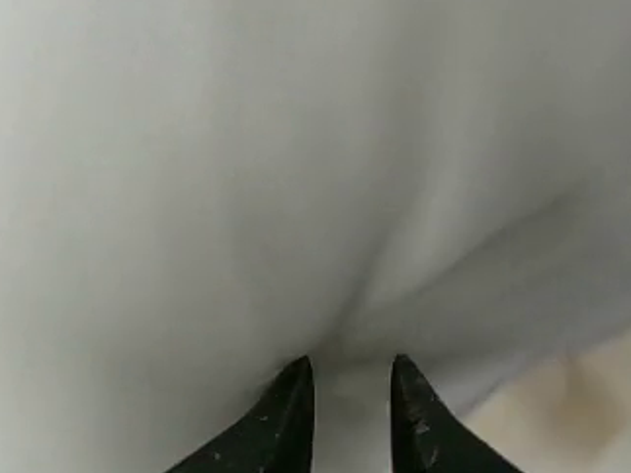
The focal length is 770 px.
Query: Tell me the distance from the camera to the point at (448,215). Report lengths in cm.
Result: Approx. 14.7 cm
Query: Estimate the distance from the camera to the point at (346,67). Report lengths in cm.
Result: Approx. 14.4 cm
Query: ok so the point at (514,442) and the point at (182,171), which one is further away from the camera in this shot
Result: The point at (514,442)
